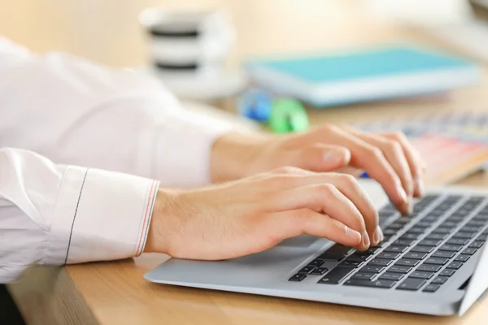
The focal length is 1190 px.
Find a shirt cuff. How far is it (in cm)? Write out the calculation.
Position in the image: (100, 216)
Endpoints: (47, 249), (158, 182)
Apparent span = √((158 - 47)² + (249 - 182)²) = 130 px
Actual span ≈ 8.7 cm
Distance = focal length · actual span / apparent span = 1190 · 8.7 / 130 = 79.6 cm
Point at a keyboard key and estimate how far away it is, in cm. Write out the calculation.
Position in the image: (371, 283)
Endpoints: (344, 283), (394, 284)
Apparent span = √((394 - 344)² + (284 - 283)²) = 50 px
Actual span ≈ 3.0 cm
Distance = focal length · actual span / apparent span = 1190 · 3.0 / 50 = 71.4 cm
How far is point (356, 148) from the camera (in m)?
0.902
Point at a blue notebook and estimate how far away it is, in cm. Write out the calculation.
Position in the image: (363, 74)
Endpoints: (250, 77), (480, 71)
Apparent span = √((480 - 250)² + (77 - 71)²) = 230 px
Actual span ≈ 24.9 cm
Distance = focal length · actual span / apparent span = 1190 · 24.9 / 230 = 128.8 cm
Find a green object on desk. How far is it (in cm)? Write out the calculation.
Position in the image: (288, 116)
Endpoints: (271, 113), (307, 120)
Apparent span = √((307 - 271)² + (120 - 113)²) = 37 px
Actual span ≈ 3.7 cm
Distance = focal length · actual span / apparent span = 1190 · 3.7 / 37 = 119.0 cm
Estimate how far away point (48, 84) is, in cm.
102.0
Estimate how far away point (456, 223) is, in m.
0.845
